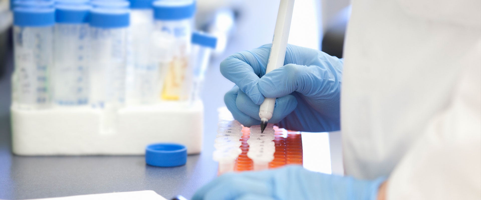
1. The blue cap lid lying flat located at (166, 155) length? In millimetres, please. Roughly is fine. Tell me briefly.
Roughly 39mm at its longest.
